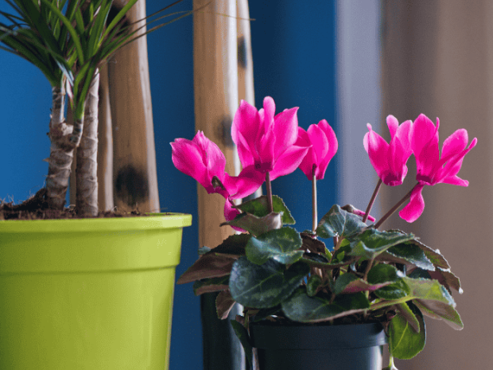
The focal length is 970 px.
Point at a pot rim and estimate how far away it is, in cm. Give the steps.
Location: (318, 336)
Edge pixels: (251, 336), (385, 335)
Size in pixels = sqrt((385 - 251)^2 + (336 - 335)^2) = 134 px
Actual size ≈ 10.7 cm
Depth = focal length * actual size / size in pixels = 970 * 10.7 / 134 = 77.5 cm
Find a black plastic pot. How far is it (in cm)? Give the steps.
Location: (320, 369)
Edge pixels: (259, 369), (380, 369)
Size in pixels = 380 - 259 = 121 px
Actual size ≈ 9.7 cm
Depth = focal length * actual size / size in pixels = 970 * 9.7 / 121 = 77.8 cm
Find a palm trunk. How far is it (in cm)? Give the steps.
Location: (87, 154)
Edge pixels: (84, 215), (97, 72)
Size in pixels = sqrt((97 - 84)^2 + (215 - 72)^2) = 144 px
Actual size ≈ 12.5 cm
Depth = focal length * actual size / size in pixels = 970 * 12.5 / 144 = 84.2 cm
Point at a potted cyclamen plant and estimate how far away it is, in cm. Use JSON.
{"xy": [316, 281], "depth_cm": 78.3}
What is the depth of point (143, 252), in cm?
78.1
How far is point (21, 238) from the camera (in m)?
0.749
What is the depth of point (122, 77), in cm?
117.0
